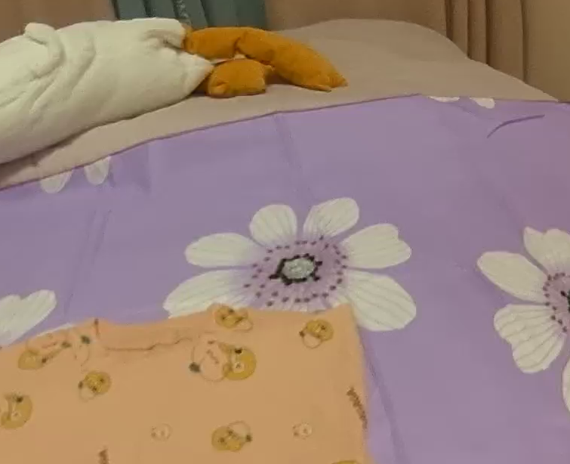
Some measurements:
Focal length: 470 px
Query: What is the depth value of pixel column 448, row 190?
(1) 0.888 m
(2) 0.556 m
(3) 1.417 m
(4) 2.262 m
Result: 2
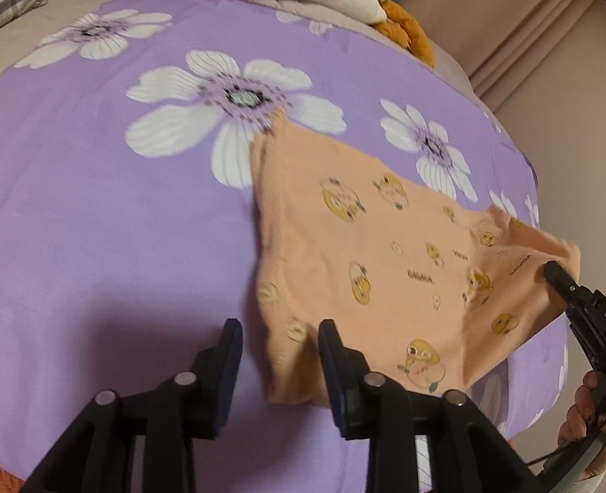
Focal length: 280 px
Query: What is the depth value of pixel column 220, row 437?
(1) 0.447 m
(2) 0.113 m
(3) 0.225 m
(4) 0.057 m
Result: 2
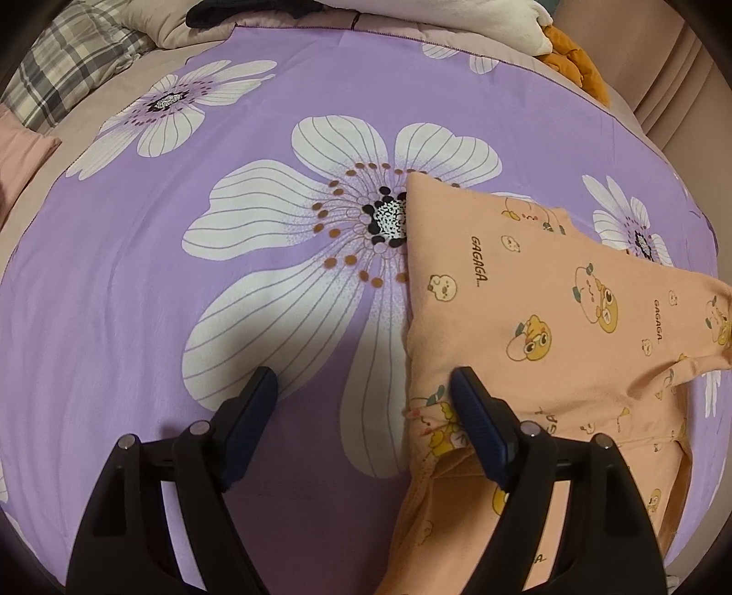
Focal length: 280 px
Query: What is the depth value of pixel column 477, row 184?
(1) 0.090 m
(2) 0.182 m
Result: 2
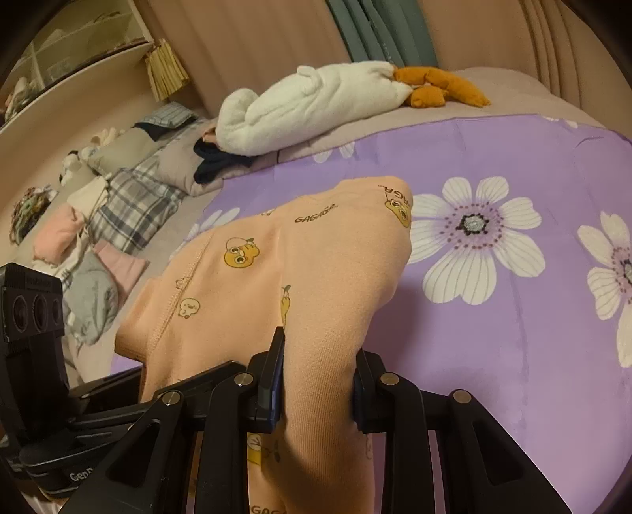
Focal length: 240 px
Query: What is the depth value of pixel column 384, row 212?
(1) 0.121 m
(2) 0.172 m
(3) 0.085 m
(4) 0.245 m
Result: 1
